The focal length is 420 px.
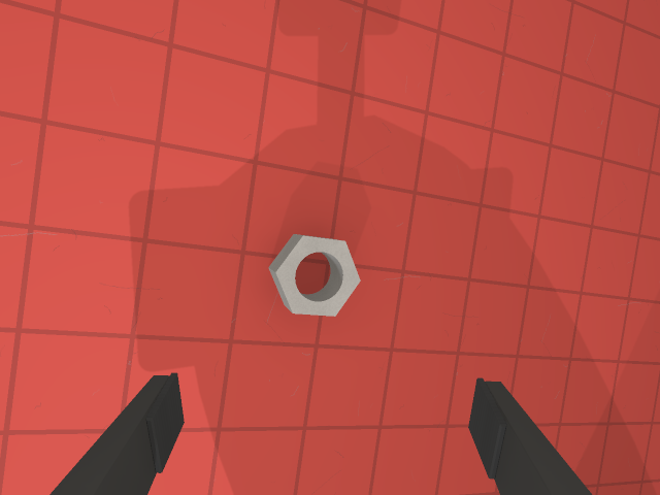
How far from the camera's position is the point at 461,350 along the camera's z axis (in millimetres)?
260

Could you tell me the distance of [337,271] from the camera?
218mm

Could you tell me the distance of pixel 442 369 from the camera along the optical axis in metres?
0.26

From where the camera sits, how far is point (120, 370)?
200 millimetres

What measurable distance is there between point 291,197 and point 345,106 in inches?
2.29

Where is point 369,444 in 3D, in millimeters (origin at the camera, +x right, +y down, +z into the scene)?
(23, 116, 245)

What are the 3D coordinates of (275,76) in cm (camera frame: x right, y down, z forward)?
(-2.8, -8.7, 21.2)

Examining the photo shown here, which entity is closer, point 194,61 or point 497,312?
point 194,61

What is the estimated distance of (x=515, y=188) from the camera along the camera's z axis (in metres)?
0.26

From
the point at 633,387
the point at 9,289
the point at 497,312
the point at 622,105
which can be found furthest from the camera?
the point at 633,387

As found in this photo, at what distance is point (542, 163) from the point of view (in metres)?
0.27

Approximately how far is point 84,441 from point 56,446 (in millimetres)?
11

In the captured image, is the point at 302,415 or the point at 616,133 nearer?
the point at 302,415

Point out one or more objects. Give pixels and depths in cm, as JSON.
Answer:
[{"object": "nut", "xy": [332, 289], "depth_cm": 21.7}]

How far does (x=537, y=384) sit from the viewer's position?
282mm

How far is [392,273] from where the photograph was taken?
0.792ft

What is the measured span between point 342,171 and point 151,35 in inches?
4.42

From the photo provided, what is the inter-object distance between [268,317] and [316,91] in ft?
0.40
